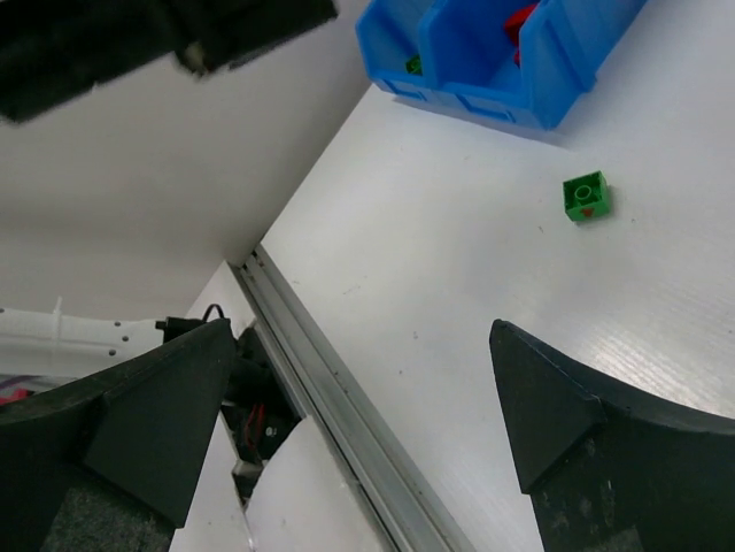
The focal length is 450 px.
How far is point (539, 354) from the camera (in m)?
0.108
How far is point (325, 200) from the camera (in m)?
0.678
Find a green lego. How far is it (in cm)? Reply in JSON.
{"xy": [586, 192], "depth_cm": 38.1}
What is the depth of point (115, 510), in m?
0.085
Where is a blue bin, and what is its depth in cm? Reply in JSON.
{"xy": [457, 37], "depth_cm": 49.2}
